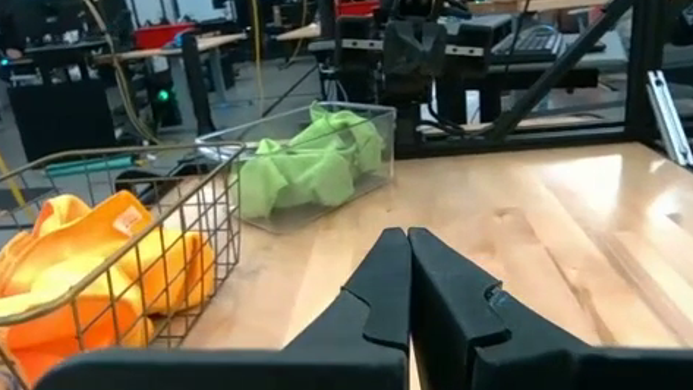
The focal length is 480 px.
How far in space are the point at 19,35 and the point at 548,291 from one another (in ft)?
16.470

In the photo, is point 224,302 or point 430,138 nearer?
point 224,302

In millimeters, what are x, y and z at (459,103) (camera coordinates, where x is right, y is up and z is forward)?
(273, 221, 1132)

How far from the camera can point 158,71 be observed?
5.085 m

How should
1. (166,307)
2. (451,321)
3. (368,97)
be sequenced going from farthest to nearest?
(368,97)
(166,307)
(451,321)

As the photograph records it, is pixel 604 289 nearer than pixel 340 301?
No

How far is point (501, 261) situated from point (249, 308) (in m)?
0.240

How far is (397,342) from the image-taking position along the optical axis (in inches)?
2.42

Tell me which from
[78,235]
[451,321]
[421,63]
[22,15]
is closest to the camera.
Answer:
[451,321]

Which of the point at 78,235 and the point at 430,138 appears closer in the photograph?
the point at 78,235

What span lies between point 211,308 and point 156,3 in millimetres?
5837

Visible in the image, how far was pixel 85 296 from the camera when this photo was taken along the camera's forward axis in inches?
11.02

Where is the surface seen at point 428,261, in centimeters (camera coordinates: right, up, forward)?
(1.5, -1.2, 8.7)

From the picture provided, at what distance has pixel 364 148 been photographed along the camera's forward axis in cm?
62.7

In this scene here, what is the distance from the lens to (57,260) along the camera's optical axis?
41.1cm

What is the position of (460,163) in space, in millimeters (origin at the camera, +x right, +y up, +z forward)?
(175, 48, 720)

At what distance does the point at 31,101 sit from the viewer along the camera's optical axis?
14.069 ft

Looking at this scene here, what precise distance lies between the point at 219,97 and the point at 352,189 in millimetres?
5221

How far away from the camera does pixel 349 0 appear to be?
1283 millimetres

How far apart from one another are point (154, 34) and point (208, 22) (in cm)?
71.1

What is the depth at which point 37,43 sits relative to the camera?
13.783 ft

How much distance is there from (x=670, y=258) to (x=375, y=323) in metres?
0.461

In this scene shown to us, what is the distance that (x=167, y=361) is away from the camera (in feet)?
0.122
